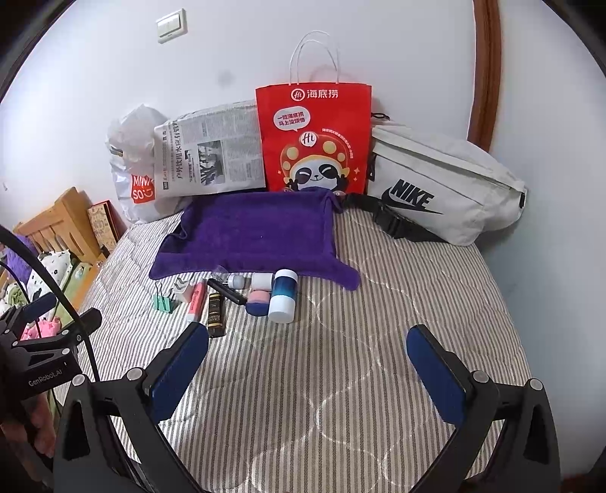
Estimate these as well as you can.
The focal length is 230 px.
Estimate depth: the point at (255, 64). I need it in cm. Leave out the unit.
38.8
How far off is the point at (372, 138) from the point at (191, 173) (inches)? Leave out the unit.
16.4
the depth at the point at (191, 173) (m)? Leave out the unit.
0.473
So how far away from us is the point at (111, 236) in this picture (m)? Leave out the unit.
0.702
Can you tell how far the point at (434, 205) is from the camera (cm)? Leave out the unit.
39.3
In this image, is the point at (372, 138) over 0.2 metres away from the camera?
Yes.
